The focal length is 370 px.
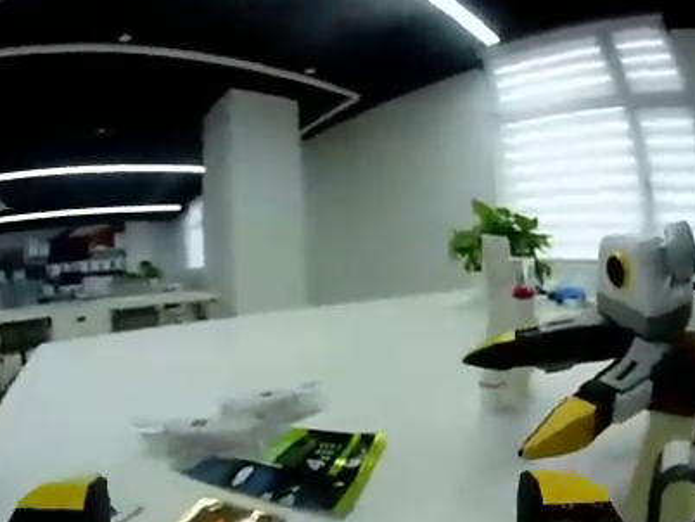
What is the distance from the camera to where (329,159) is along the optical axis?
13.081 ft

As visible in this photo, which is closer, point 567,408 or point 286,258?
point 567,408

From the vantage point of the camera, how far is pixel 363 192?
3610 mm

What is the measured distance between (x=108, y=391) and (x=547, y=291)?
161.1 cm

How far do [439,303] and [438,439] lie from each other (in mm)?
1130

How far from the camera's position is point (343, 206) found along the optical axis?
3.83 m

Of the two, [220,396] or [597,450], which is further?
[220,396]

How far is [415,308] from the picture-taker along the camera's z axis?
1.25 meters

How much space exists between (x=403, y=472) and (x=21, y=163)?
5.07 meters

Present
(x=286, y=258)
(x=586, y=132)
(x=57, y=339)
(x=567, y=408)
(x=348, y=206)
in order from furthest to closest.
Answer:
(x=348, y=206)
(x=286, y=258)
(x=586, y=132)
(x=57, y=339)
(x=567, y=408)

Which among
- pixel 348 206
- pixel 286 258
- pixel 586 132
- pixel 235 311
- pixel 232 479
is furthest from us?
pixel 348 206

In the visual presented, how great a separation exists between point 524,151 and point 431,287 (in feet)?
4.51

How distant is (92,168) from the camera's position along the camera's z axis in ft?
12.27

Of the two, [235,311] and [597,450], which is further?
[235,311]

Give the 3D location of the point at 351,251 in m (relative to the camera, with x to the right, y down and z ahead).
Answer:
(0.045, -0.097, 3.742)

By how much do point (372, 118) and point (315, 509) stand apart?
3.68 meters

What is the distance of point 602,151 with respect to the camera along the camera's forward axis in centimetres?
199.7

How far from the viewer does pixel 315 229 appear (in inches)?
163.56

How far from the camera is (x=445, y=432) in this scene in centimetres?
31.6

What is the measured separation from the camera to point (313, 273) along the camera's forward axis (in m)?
4.20

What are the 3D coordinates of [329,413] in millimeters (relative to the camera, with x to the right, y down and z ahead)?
(-18, 167, 376)

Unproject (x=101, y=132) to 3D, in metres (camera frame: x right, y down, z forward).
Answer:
(-2.620, -1.534, 3.187)

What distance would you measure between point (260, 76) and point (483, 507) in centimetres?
340.9
